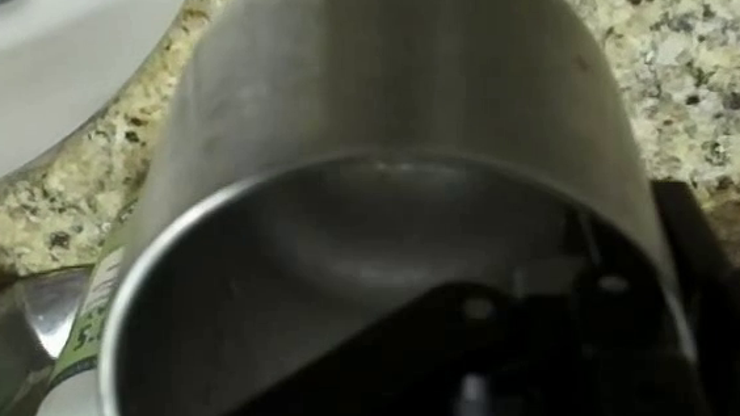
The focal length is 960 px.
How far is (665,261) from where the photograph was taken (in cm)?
12.9

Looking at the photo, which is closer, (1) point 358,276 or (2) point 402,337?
(2) point 402,337

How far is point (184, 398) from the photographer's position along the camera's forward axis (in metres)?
0.170

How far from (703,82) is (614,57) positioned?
3.7 cm

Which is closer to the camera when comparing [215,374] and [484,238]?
[215,374]

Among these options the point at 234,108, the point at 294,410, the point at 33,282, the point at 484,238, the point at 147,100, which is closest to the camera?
the point at 294,410

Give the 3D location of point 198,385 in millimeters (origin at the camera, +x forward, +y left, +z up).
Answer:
(174, 29, -31)

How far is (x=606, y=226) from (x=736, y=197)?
10.80 inches

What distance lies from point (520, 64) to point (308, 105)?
0.035 metres

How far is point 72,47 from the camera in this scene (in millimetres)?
360

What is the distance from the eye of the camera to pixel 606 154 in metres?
0.143

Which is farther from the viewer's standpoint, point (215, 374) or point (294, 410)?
point (215, 374)

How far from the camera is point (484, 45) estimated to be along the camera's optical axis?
148 millimetres

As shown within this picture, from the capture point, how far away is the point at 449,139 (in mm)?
129

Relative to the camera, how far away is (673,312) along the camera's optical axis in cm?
12.4

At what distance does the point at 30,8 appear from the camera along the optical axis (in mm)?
351

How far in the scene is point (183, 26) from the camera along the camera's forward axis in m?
0.343

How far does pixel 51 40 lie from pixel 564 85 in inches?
10.14

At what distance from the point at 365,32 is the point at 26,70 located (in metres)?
0.253

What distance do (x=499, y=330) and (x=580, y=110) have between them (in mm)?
46

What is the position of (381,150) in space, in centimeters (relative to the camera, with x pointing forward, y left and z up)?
(12.7, -0.2, 0.8)

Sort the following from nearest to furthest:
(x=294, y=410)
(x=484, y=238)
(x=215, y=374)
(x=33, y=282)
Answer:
(x=294, y=410)
(x=215, y=374)
(x=484, y=238)
(x=33, y=282)

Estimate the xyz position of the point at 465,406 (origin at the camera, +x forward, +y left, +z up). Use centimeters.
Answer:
(11.8, -1.2, -2.4)
